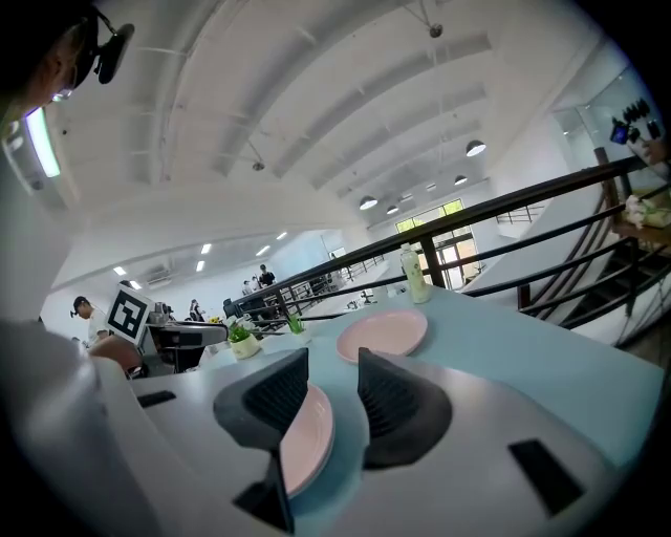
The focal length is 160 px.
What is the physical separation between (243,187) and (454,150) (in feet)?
20.843

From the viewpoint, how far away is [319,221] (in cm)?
476.7

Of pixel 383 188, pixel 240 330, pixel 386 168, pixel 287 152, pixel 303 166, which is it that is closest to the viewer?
pixel 240 330

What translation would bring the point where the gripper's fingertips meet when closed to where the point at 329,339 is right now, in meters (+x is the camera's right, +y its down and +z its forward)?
(-0.010, 0.180, 0.420)

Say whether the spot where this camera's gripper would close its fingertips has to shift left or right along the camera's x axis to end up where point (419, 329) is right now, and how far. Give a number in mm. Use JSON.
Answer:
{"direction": "right", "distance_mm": 211}

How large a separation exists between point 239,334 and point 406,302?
703mm

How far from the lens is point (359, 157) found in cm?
379.6

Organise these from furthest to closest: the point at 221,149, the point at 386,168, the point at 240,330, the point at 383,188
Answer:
the point at 383,188
the point at 386,168
the point at 221,149
the point at 240,330

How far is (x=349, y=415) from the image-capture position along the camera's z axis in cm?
21.0

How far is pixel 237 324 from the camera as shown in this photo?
1.993ft

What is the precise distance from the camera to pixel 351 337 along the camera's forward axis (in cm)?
45.8

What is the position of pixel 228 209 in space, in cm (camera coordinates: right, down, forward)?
(-210.8, -124.3, 267.6)

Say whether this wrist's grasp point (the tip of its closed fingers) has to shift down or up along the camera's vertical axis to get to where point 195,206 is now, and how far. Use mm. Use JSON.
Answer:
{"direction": "up", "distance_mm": 1231}

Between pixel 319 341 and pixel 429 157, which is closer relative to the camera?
pixel 319 341

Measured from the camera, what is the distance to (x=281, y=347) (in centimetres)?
58.8

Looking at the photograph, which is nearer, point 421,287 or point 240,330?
point 421,287

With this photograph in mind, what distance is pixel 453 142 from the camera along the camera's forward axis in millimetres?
3387

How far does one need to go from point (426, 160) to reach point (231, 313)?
767.2 cm

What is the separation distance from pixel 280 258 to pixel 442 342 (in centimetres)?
652.0

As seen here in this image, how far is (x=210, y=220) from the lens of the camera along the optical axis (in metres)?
2.378

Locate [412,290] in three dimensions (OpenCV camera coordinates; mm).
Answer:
(278, 64, 532)

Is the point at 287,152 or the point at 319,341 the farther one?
the point at 287,152

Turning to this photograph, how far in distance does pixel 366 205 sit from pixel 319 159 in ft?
5.730

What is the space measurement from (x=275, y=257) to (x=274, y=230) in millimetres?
3055

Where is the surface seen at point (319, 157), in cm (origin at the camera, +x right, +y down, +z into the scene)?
(-40.2, -297.1, 359.9)

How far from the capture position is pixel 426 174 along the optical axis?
4771 millimetres

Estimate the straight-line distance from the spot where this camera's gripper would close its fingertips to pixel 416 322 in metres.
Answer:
0.363
